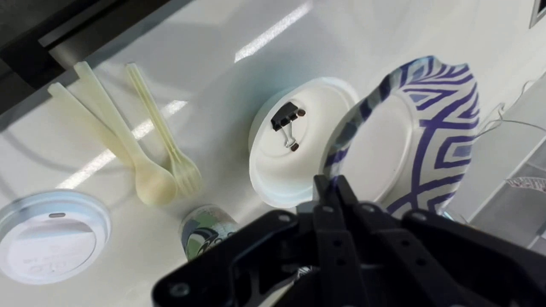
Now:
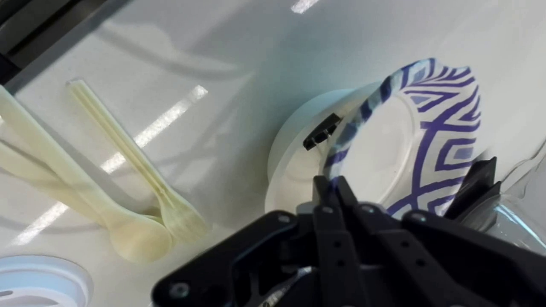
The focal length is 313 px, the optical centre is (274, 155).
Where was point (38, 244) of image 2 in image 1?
[83, 183]
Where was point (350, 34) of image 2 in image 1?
[304, 50]
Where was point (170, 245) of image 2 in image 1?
[175, 193]
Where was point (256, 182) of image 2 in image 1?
[238, 153]
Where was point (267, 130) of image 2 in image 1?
[247, 112]
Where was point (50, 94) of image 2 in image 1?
[114, 71]
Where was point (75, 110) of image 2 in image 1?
[127, 83]
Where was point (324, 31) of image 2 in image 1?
[288, 46]
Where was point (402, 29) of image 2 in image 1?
[338, 50]
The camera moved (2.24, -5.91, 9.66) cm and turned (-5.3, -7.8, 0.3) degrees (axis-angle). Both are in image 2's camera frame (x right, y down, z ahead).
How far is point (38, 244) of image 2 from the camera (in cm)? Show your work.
Match in image 1: (83, 183)
Lens distortion: small
Without the rotation = (83, 183) rotated by (5.3, 7.8, -0.3) degrees = (138, 154)
Shift in x = 138 − 38 = 100 px
Pixels from centre = 138 − 274 = -136 px
Depth = (focal length × move right − pixels from centre × move ahead) / shift = (313 × 2.24 − (-136) × 9.66) / 100 = (701.12 − (-1313.76)) / 100 = 2014.88 / 100 = 20.1 cm
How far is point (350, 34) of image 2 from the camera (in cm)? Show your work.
Match in image 1: (304, 50)
Lens distortion: small
Without the rotation = (304, 50) rotated by (5.3, 7.8, -0.3) degrees = (349, 13)
Shift in y = 13 − 34 = -21 px
Pixels from centre = 13 − 155 = -142 px
Depth = (focal length × move down − pixels from centre × move ahead) / shift = (313 × (-5.91) − (-142) × 9.66) / (-21) = (-1849.83 − (-1371.72)) / (-21) = -478.11 / (-21) = 22.8 cm
